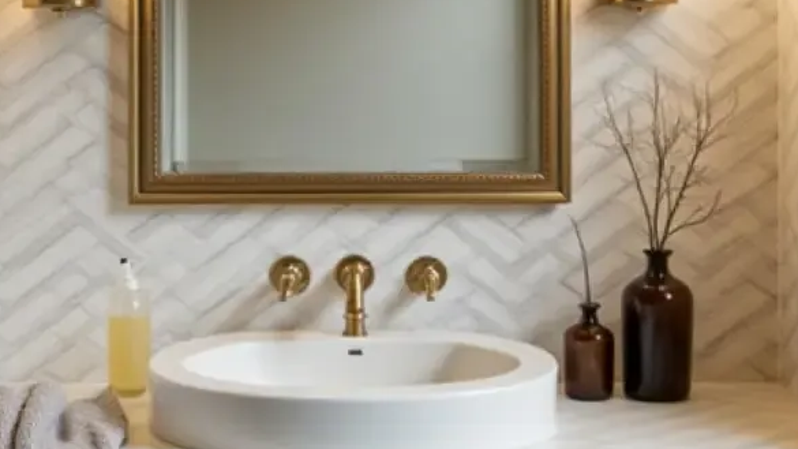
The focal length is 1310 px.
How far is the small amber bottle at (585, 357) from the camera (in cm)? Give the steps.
Endpoints: (590, 301), (587, 402)
True span ≈ 15.3 cm
Span in pixels = sqrt((590 - 587)^2 + (402 - 301)^2) = 101 px
Distance from the camera = focal length * true span / span in pixels = 1310 * 15.3 / 101 = 198.4 cm
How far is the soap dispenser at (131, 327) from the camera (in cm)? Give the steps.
Endpoints: (126, 258), (126, 397)
True span ≈ 21.0 cm
Span in pixels = 397 - 258 = 139 px
Distance from the camera = focal length * true span / span in pixels = 1310 * 21.0 / 139 = 197.9 cm
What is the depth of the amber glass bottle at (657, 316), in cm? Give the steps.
Endpoints: (657, 249), (657, 403)
True span ≈ 23.1 cm
Span in pixels = 403 - 249 = 154 px
Distance from the camera = focal length * true span / span in pixels = 1310 * 23.1 / 154 = 196.5 cm
